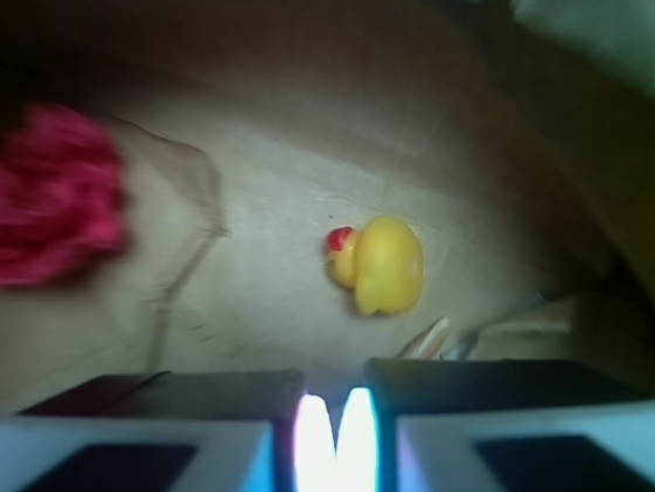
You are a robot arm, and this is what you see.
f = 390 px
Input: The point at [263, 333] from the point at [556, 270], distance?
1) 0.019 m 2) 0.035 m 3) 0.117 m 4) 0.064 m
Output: 3
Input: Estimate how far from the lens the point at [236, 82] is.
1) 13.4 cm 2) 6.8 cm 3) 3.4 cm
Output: 1
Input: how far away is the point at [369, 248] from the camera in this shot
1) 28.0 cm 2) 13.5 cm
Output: 2
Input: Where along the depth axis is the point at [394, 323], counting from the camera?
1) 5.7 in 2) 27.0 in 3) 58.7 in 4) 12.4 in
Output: 1
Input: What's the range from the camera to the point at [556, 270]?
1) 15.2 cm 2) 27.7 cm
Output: 1
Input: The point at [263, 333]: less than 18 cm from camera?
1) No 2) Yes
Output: 2
